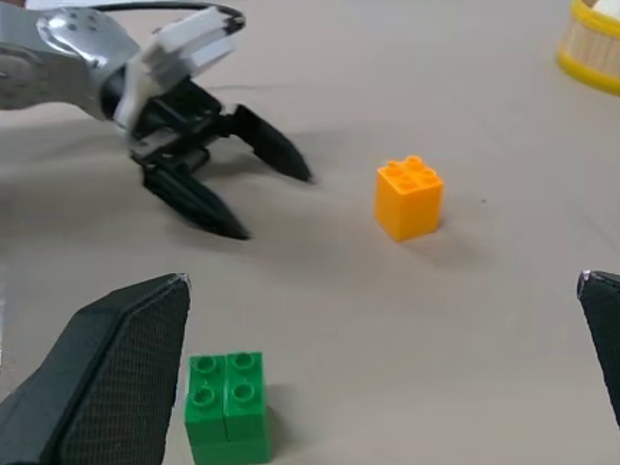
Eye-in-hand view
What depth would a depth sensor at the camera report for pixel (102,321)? 7.5 cm
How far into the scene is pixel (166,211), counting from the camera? 36.9 cm
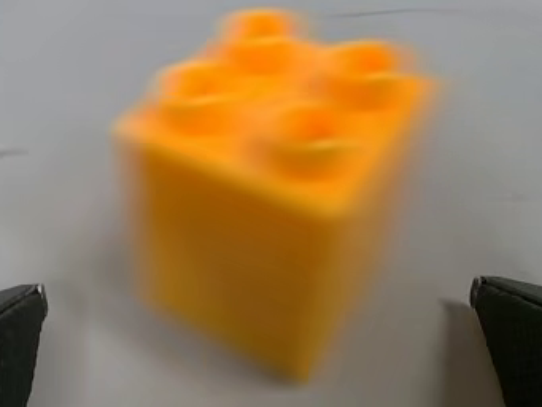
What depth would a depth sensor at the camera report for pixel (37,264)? 10.6 cm
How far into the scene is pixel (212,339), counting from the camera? 9.8 cm
